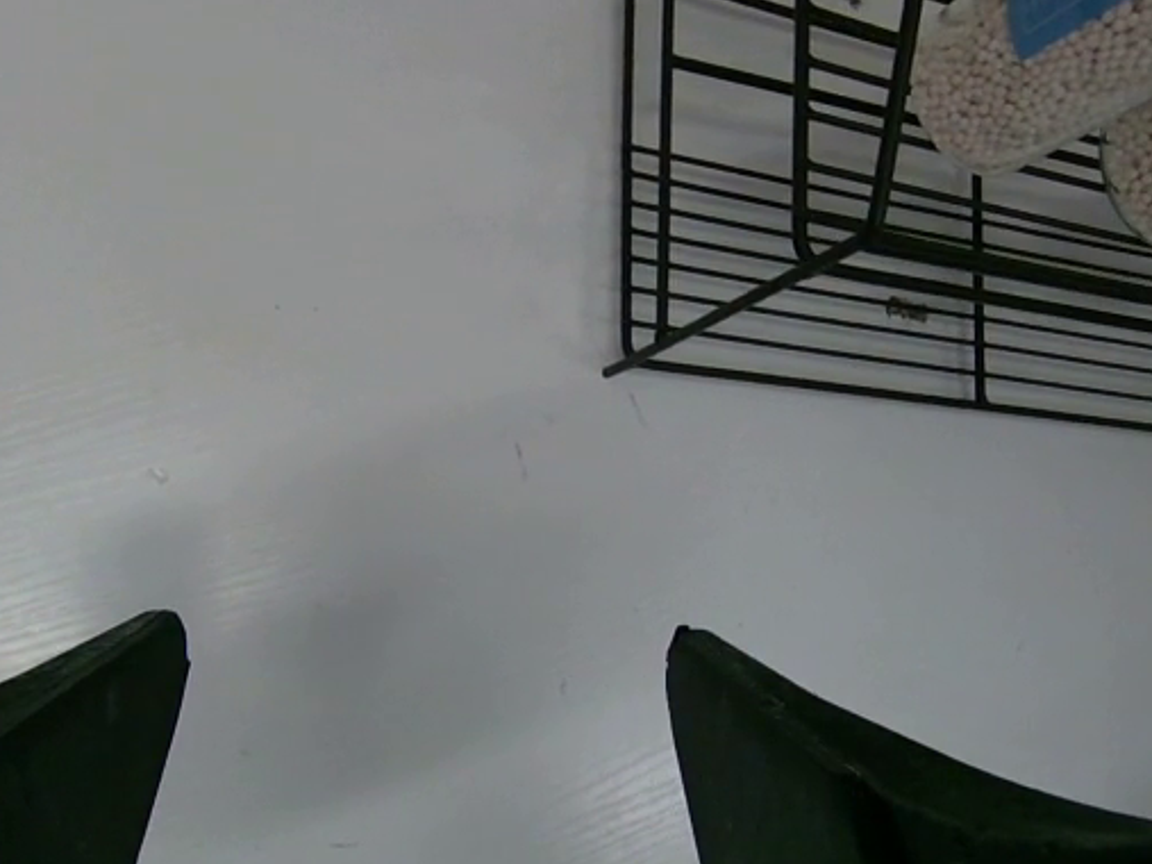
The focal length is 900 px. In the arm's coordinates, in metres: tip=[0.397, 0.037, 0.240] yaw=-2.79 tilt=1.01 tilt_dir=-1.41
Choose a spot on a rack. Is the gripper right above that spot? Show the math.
Rack: at (807, 248)
Spot straight below the gripper: (281, 629)
Gap right in the image ≈ 0.146 m
Gap up in the image ≈ 0.121 m
Image right, in the arm's axes = (cos(yaw), sin(yaw)) = (cos(-2.79), sin(-2.79)) = (-0.939, -0.344)
Image up, in the arm's axes = (-sin(yaw), cos(yaw)) = (0.344, -0.939)
Move = gap right * image right + gap up * image up = 0.146 * (-0.939, -0.344) + 0.121 * (0.344, -0.939) = (-0.095, -0.164) m
New position = tip + move = (0.397, 0.037) + (-0.095, -0.164) = (0.302, -0.127) m
Length of the move = sqrt((-0.095)^2 + (-0.164)^2) = 0.190 m
Lined up (within 0.02 m)? 0.190 >= 0.02, so no
